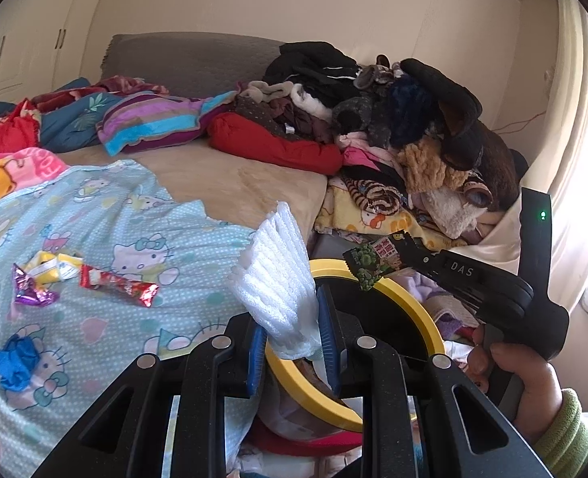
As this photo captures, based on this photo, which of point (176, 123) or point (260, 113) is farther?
point (260, 113)

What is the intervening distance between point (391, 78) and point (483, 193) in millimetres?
585

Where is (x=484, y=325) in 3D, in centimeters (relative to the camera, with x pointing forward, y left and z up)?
(14.1, -14.8, -6.7)

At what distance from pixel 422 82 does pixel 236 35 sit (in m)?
1.32

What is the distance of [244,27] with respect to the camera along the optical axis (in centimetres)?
126.8

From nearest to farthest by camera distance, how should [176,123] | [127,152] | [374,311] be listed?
[374,311]
[127,152]
[176,123]

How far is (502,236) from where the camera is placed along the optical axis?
0.71 metres

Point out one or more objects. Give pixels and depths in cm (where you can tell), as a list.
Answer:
- purple foil wrapper [29, 290]
- crumpled blue scrap [15, 357]
- blue cartoon-print blanket [130, 230]: 33.2 cm
- white ribbed foam sleeve [276, 279]: 10.3 cm
- yellow wrapper [53, 263]
- red candy wrapper [117, 284]: 23.3 cm

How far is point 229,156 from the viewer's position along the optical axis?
814 millimetres

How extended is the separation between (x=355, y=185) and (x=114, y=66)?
210.8cm

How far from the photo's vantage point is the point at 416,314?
1.168ft

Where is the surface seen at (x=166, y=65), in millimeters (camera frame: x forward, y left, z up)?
(1246, 889, 1218)

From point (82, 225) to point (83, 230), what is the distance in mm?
16

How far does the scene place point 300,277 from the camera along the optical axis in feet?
0.37

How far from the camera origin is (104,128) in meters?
0.54

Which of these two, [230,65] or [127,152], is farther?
[230,65]

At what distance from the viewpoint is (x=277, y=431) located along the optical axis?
0.34m

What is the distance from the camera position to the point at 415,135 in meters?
0.78
